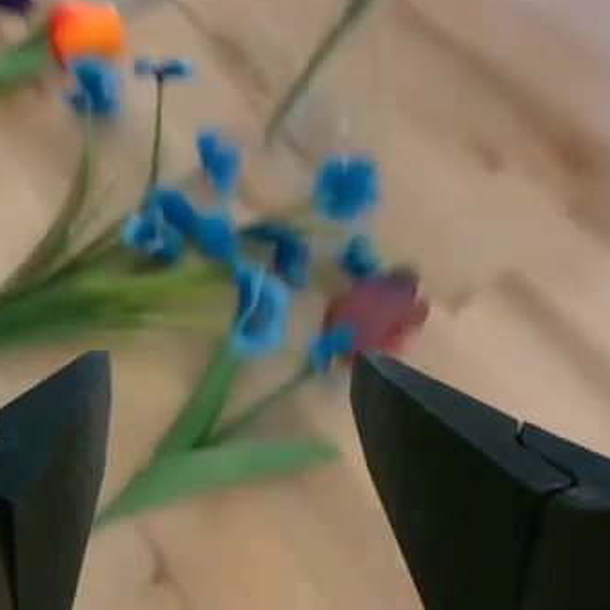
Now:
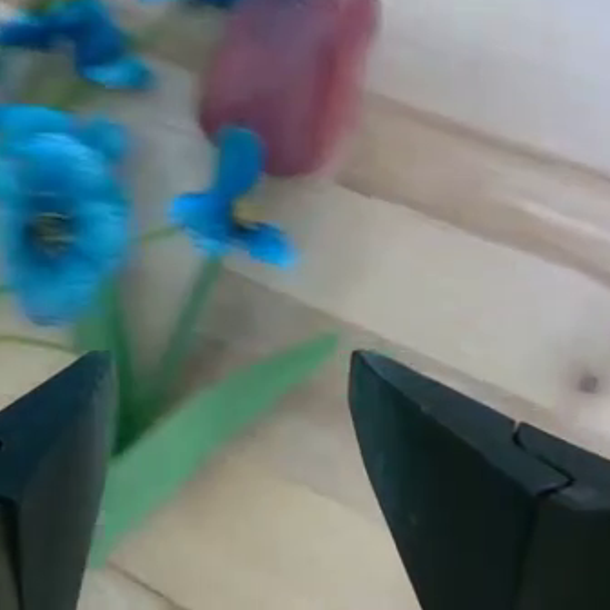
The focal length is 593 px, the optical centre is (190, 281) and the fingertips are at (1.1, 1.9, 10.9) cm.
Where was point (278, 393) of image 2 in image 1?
[297, 463]
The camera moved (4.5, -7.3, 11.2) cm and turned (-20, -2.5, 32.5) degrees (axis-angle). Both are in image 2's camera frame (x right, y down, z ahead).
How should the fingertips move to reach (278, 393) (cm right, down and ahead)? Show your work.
Same point in image 1: (297, 463)
Lens distortion: small
With the camera's turn undone = (297, 463) rotated by (20, 2.5, -32.5) degrees = (343, 171)
Shift in y = 171 - 393 = -222 px
Pixels from centre = 171 - 281 = -110 px
Depth = (focal length · move down - pixels from centre · move ahead) / shift = (593 · (-7.3) - (-110) · 11.2) / (-222) = (-4328.9 - (-1232)) / (-222) = -3096.9 / (-222) = 14.0 cm
Right of the camera = (x - centre x) · depth / focal length = (278 - 190) · 14.0 / 593 = 2.1 cm
Down from the camera = (y - centre y) · depth / focal length = (393 - 281) · 14.0 / 593 = 2.6 cm
From the fingertips = (right, down, depth) - fingertips = (2.1, 2.6, 14.0) - (1.1, 1.9, 10.9) = (1.0, 0.7, 3.1) cm
Between the fingers? no
